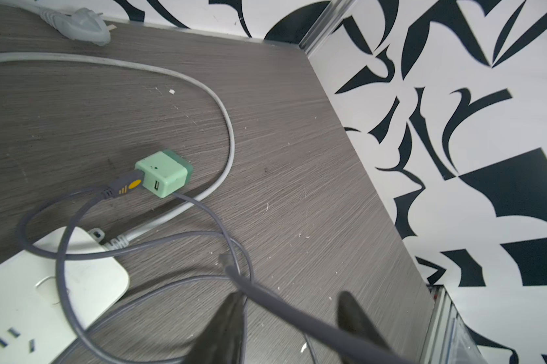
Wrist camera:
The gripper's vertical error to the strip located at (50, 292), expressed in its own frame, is 5.6 cm down.
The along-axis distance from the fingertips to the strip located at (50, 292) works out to 5.0 cm.
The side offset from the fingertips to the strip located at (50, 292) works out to 17.7 cm to the left.
